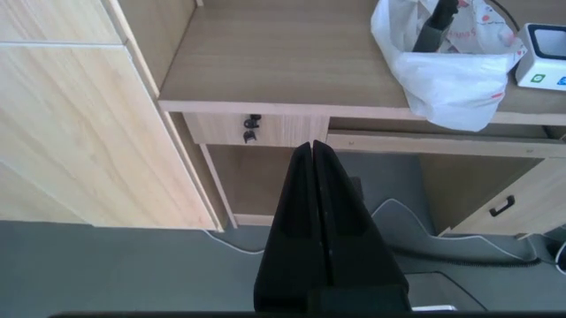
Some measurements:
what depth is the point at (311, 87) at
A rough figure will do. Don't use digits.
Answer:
Fifty-six centimetres
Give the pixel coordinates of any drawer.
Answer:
(257, 131)
